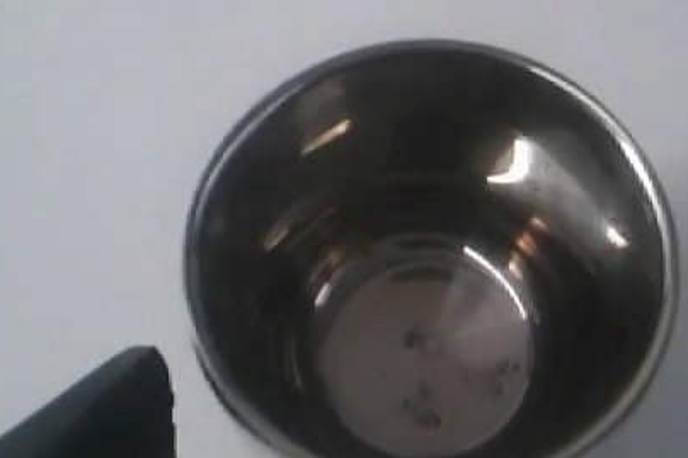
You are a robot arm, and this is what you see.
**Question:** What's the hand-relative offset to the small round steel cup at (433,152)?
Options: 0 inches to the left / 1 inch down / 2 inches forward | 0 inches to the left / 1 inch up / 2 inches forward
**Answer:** 0 inches to the left / 1 inch up / 2 inches forward

